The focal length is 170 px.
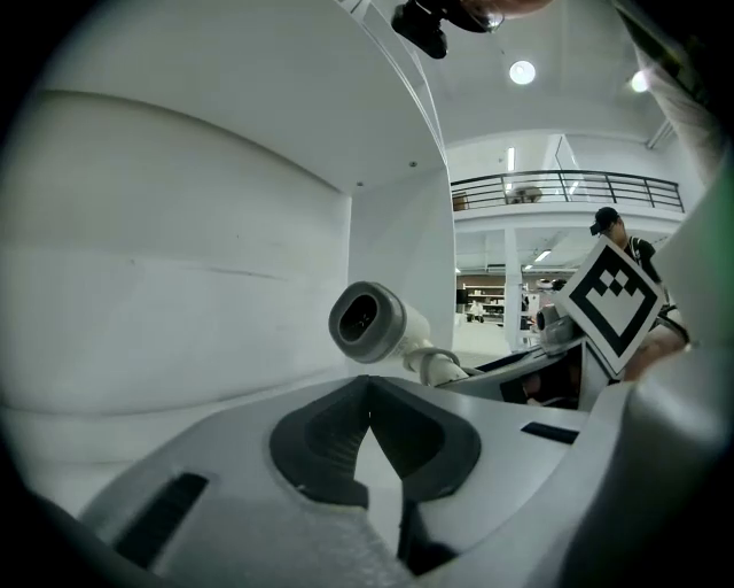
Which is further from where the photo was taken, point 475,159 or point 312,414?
point 475,159

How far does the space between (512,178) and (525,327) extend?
2965 mm

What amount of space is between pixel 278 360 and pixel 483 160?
209.69 inches

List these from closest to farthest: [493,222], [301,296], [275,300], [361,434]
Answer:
[361,434]
[275,300]
[301,296]
[493,222]

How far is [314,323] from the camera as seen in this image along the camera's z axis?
34.1 centimetres

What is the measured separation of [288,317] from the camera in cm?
29.8

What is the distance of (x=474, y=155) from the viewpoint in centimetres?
306.7

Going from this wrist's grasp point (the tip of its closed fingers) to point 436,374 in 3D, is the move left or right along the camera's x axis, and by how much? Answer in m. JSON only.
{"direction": "right", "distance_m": 0.050}

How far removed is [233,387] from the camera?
20.9 centimetres

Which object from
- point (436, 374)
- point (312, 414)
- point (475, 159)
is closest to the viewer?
point (312, 414)

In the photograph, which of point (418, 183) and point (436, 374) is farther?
point (418, 183)

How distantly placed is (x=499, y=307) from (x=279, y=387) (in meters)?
6.211

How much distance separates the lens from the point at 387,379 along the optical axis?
9.7cm

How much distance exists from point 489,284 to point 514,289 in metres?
2.810

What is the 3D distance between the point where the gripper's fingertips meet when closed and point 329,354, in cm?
28.1

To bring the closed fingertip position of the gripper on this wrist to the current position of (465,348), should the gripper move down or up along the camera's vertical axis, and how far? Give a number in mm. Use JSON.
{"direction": "down", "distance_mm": 210}

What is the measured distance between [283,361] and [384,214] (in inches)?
13.85

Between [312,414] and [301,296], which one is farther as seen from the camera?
[301,296]

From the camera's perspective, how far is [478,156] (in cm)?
306.2

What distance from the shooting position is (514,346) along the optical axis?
2.513 meters

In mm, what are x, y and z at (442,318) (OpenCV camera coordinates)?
(125, 42, 276)

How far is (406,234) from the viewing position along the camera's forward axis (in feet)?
1.041

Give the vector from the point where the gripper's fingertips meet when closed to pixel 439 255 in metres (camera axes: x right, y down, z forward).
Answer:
(0.116, -0.119, 0.171)

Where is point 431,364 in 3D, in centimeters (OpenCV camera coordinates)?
(5.5, 6.1, 13.8)

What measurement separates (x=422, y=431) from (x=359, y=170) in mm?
394

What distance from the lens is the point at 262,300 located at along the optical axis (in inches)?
10.24

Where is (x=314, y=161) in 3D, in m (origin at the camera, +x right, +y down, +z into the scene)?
(-0.101, -0.253, 0.277)
